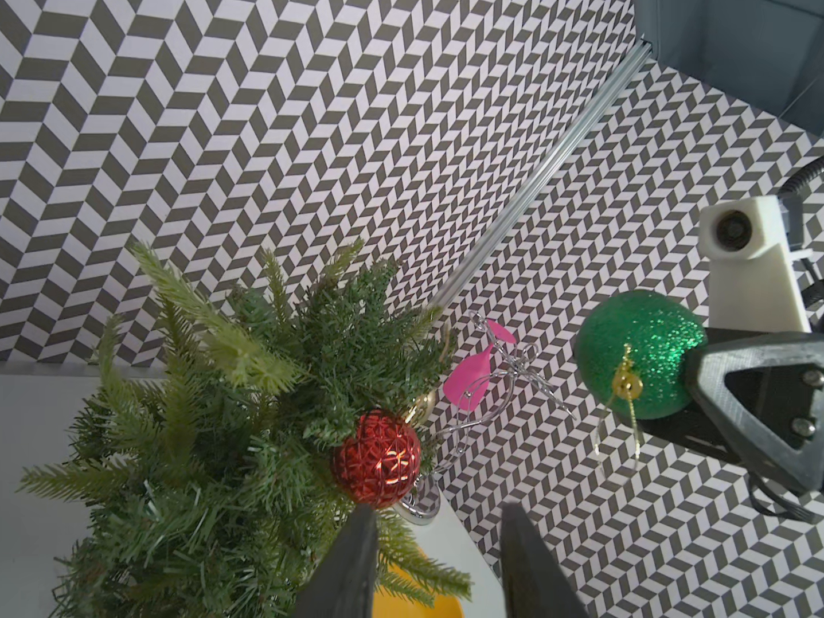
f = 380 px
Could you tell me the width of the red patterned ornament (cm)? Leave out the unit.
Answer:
4.6
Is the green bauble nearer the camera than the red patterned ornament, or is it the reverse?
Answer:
green bauble
